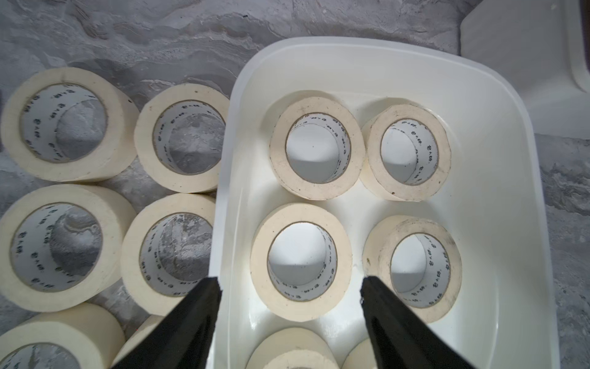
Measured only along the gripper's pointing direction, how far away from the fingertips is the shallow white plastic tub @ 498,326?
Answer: The shallow white plastic tub is 0.075 m ahead.
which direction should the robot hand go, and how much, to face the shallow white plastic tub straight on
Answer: 0.239 m to the right and 0.165 m down, roughly.
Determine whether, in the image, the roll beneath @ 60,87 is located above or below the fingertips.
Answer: The roll beneath @ 60,87 appears above the fingertips in the image.
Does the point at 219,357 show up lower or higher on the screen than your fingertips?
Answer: In the 2D image, the point at 219,357 appears lower than the fingertips.
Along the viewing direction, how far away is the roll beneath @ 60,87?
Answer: That's 0.223 m.
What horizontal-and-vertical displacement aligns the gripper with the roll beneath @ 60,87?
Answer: That's 0.249 m to the left and 0.064 m up.
